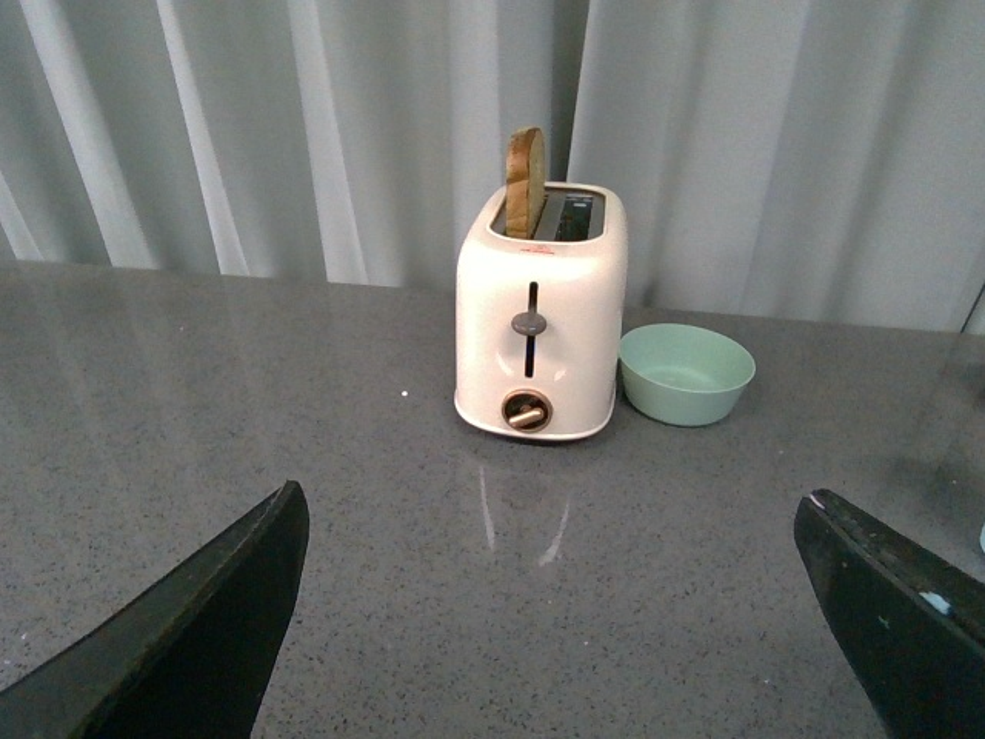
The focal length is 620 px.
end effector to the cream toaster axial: 32 cm
